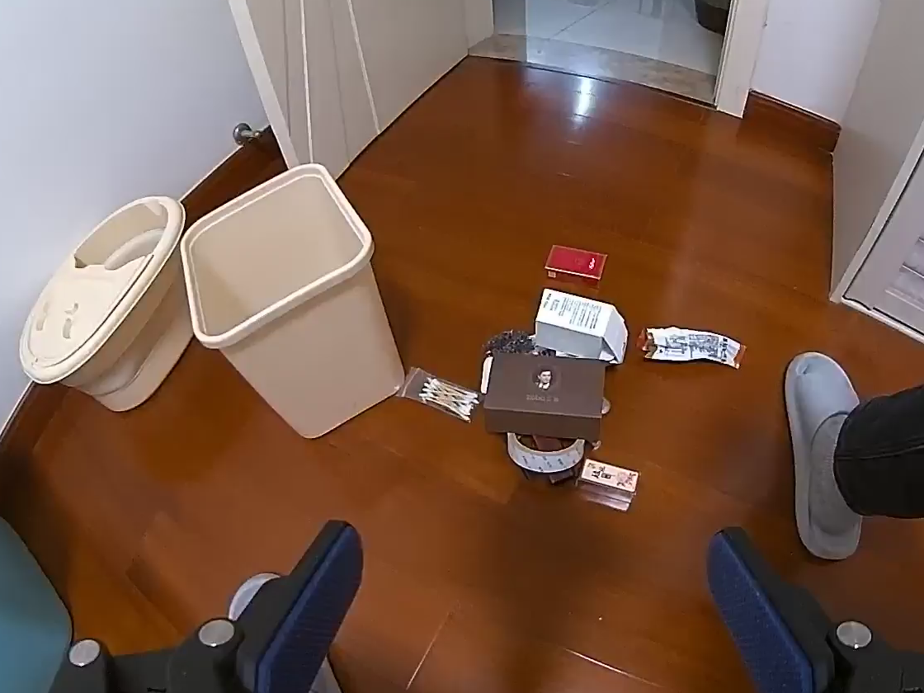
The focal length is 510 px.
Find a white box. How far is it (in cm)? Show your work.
Pixel: (578, 324)
Edge pixels: (536, 316), (626, 340)
Apparent size = sqrt((626 - 536)^2 + (340 - 316)^2) = 93 px
Actual size ≈ 11.6 cm
Distance = focal length * actual size / apparent size = 510 * 11.6 / 93 = 63.6 cm
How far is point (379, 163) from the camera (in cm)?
97.7
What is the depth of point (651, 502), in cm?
59.0
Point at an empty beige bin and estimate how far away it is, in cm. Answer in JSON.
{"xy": [291, 305], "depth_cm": 45.0}
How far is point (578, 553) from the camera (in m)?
0.564
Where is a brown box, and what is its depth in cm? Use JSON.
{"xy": [545, 398], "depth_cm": 58.0}
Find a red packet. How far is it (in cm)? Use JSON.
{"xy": [576, 264], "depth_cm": 77.3}
